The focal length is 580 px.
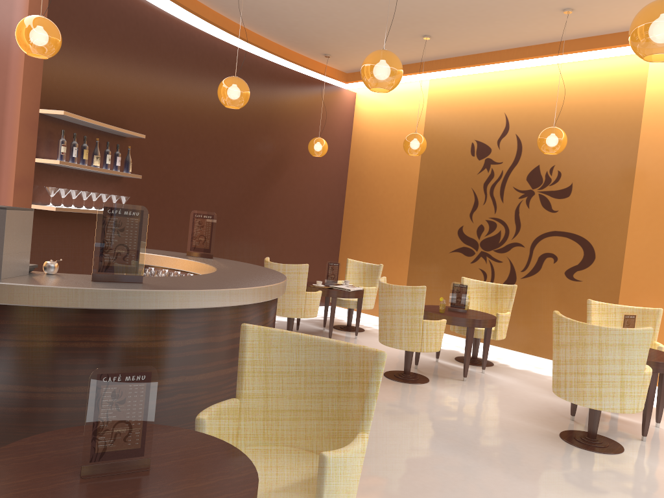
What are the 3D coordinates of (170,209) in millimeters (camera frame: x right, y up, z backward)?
(-2024, 493, -7222)

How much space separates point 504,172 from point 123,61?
16.4 feet

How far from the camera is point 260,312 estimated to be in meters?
3.66

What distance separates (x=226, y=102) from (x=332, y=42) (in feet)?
10.5

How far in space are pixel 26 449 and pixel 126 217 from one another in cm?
140

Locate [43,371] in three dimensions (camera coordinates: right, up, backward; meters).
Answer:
(-1.38, -0.58, -2.74)

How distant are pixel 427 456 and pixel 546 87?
5422 mm

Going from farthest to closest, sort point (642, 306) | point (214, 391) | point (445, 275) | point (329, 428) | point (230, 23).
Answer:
point (445, 275) → point (230, 23) → point (642, 306) → point (214, 391) → point (329, 428)

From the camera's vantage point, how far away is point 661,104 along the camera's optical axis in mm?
6526

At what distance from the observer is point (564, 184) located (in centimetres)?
727

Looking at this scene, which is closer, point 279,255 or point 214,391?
point 214,391

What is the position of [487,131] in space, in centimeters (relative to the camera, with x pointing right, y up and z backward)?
(219, 164, -806)

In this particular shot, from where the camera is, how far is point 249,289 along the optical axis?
3385 millimetres

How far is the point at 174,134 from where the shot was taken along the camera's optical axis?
7122mm

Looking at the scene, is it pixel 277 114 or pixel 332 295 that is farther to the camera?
pixel 277 114

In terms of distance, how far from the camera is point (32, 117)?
17.1ft

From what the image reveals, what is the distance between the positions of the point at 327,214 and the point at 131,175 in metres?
4.06

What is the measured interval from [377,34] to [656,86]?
3351 millimetres

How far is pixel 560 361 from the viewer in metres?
4.52

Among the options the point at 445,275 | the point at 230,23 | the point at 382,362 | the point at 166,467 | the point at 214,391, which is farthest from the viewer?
the point at 445,275

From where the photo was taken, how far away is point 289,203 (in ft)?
29.7

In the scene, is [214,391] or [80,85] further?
[80,85]

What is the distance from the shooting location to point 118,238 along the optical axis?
119 inches
